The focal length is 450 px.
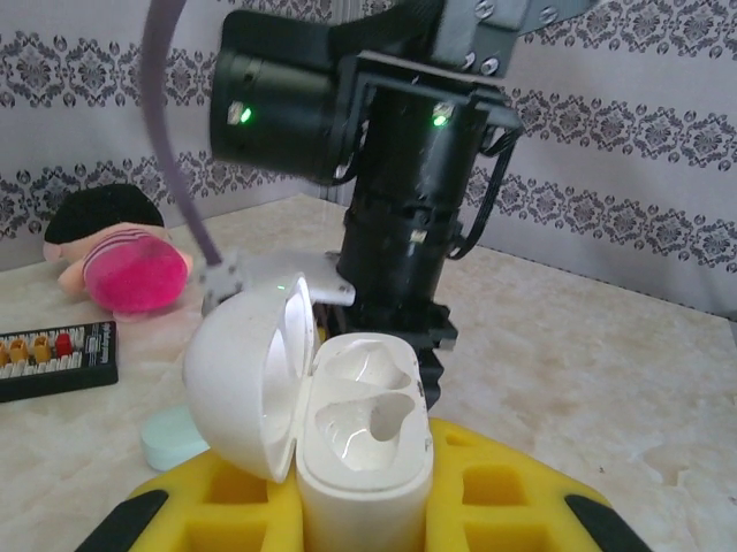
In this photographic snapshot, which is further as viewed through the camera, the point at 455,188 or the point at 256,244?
the point at 256,244

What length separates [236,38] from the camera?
190 millimetres

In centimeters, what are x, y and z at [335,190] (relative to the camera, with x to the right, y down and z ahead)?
(-5.2, -18.5, 94.0)

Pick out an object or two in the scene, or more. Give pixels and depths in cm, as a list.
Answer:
- open white charging case (346, 426): 7.2 cm

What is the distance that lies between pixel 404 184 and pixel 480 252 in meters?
0.521

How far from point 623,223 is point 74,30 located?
0.759m

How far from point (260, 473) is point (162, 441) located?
0.817 ft

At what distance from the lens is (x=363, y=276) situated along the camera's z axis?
0.768 ft

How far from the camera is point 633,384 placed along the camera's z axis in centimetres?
42.2

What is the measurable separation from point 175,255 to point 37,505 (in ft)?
0.800

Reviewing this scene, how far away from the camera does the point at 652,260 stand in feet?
2.233

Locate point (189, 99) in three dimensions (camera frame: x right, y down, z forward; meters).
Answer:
(-0.236, -0.248, 0.619)

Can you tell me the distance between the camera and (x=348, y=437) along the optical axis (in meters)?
0.071

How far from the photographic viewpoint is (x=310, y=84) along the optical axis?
7.72 inches

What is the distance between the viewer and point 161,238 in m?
0.494

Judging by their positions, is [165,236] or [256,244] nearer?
[165,236]

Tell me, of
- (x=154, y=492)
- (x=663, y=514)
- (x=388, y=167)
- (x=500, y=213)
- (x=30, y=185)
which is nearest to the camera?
(x=154, y=492)

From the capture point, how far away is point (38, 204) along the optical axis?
19.59 inches
